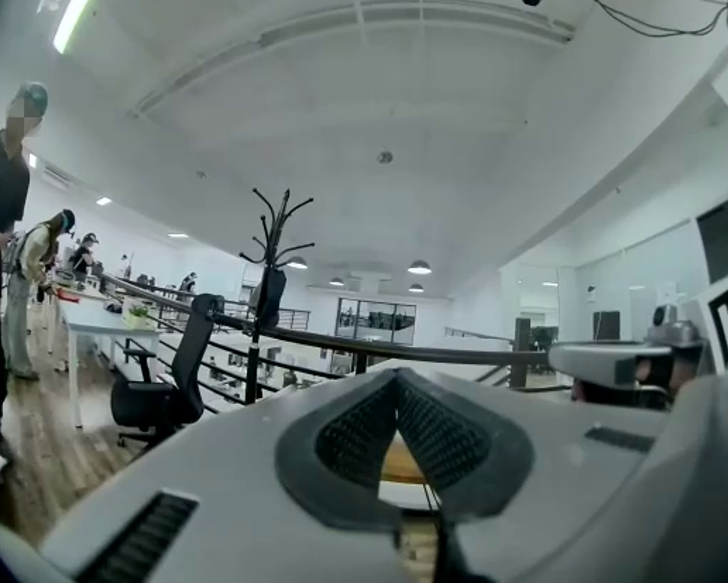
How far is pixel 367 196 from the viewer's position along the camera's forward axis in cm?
423.4

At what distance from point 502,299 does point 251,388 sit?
395.9 centimetres

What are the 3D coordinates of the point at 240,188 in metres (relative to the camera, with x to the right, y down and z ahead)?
(-2.931, -2.300, 4.309)

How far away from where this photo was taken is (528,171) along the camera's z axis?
1833 millimetres

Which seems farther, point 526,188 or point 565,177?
point 526,188

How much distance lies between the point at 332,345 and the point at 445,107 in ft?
9.334

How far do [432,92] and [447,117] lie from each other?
0.423m

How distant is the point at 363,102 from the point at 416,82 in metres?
0.720

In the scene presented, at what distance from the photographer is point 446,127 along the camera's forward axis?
218.8 centimetres

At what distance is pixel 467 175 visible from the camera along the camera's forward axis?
3003 millimetres

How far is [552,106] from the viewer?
1.126m

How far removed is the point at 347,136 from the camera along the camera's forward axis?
267.1 centimetres

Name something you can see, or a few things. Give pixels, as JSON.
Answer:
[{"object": "black office chair", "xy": [189, 360]}]

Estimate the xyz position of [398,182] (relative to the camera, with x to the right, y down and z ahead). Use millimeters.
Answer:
(616, -2017, 3590)

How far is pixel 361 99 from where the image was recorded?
6.596 feet

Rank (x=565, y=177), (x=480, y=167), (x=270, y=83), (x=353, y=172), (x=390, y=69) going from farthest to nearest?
1. (x=353, y=172)
2. (x=480, y=167)
3. (x=270, y=83)
4. (x=390, y=69)
5. (x=565, y=177)

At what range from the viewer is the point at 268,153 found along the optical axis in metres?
3.205

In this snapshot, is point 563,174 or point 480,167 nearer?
point 563,174
